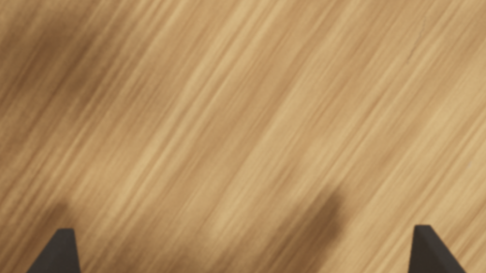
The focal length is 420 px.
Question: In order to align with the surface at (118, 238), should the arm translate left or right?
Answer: left

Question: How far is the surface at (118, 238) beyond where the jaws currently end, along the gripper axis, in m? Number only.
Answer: 0.024

